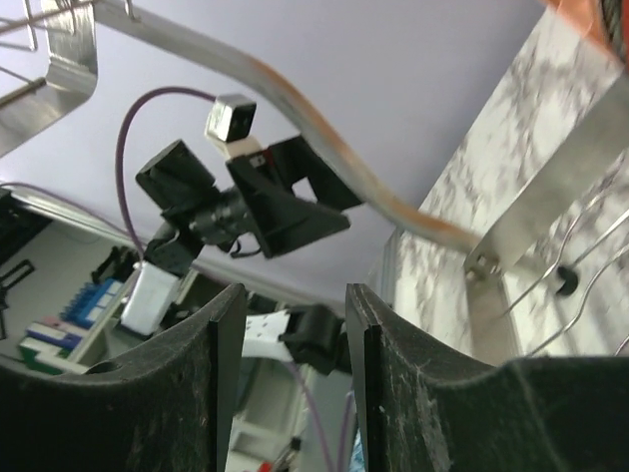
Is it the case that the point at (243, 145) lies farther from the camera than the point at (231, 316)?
Yes
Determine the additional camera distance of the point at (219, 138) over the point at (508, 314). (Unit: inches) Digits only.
2.4
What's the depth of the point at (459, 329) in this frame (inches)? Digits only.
15.9
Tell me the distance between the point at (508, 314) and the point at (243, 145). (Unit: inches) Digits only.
11.7
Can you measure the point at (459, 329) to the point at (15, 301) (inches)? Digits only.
114.9
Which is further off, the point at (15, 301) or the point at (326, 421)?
point at (15, 301)
